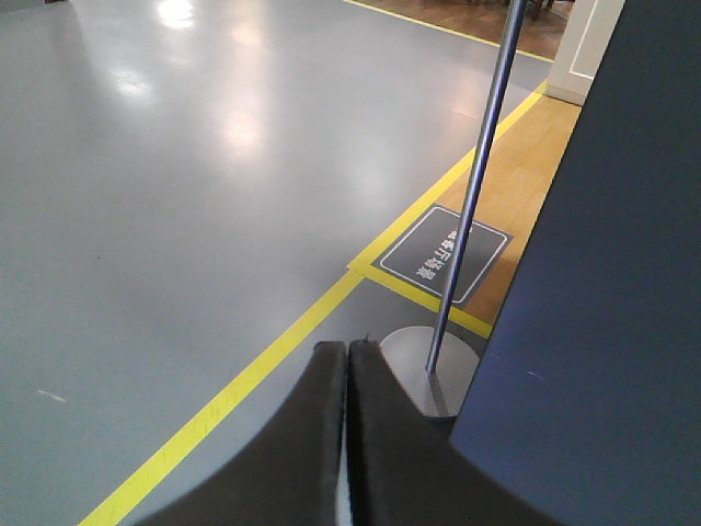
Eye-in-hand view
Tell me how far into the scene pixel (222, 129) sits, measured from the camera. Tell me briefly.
The depth at pixel (222, 129) is 2.29 meters.
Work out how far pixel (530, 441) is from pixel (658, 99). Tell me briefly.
Going straight from pixel (530, 441) to pixel (658, 99) covers 0.48 meters.
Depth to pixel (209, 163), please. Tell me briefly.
Along the camera's viewing axis, pixel (209, 163) is 2.06 meters out.
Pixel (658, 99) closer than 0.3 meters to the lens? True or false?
false
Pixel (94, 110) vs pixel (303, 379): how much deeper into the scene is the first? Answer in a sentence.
Along the depth axis, pixel (94, 110) lies beyond pixel (303, 379) by 2.25 meters.
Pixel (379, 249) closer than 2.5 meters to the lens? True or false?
true
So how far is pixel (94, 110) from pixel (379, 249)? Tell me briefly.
distance from pixel (94, 110) to pixel (379, 249) is roughly 1.48 meters
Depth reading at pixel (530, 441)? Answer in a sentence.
Relative to the camera, pixel (530, 441) sits at a depth of 0.72 meters.
